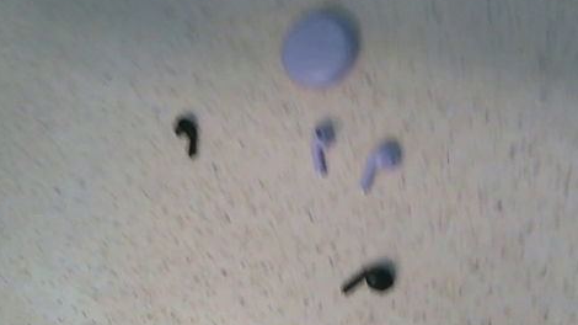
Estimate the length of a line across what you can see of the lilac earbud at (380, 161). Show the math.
Actual span ≈ 3.1 cm
Edge pixels: (361, 178), (400, 145)
Span in pixels = sqrt((400 - 361)^2 + (178 - 145)^2) = 51 px
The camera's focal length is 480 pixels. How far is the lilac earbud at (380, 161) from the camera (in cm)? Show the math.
Depth = focal length * actual span / span in pixels = 480 * 3.1 / 51 = 29.2 cm
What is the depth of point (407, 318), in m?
0.28
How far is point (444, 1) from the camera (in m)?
0.30
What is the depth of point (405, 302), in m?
0.28
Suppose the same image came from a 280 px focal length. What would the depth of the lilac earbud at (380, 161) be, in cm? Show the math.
Depth = focal length * actual span / span in pixels = 280 * 3.1 / 51 = 17.0 cm
